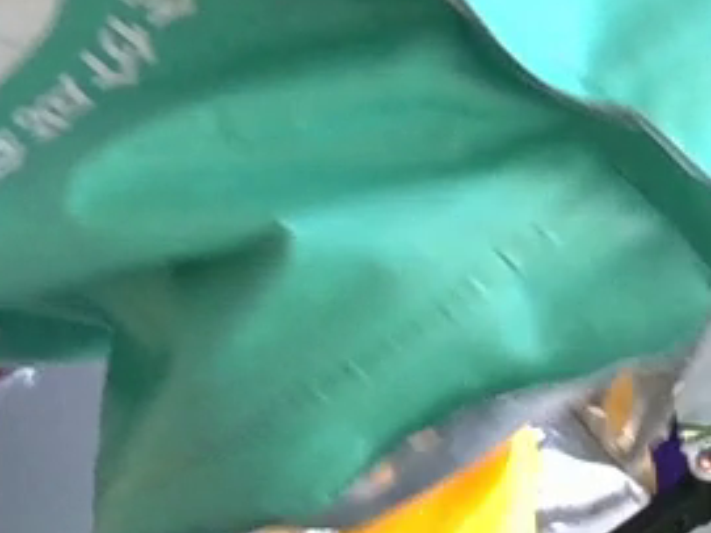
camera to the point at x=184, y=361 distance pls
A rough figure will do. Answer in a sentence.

It's roughly 12 centimetres from the lens.

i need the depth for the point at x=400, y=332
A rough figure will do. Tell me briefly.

Approximately 11 centimetres.

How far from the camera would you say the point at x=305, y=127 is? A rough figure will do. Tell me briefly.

Around 12 centimetres.

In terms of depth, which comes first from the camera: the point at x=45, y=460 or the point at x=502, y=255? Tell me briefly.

The point at x=502, y=255, it seems.

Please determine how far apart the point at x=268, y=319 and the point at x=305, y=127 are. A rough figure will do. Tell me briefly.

About 2 centimetres, straight-line.

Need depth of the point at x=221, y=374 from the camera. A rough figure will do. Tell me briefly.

About 12 centimetres.

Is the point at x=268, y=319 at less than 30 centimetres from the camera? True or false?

True.

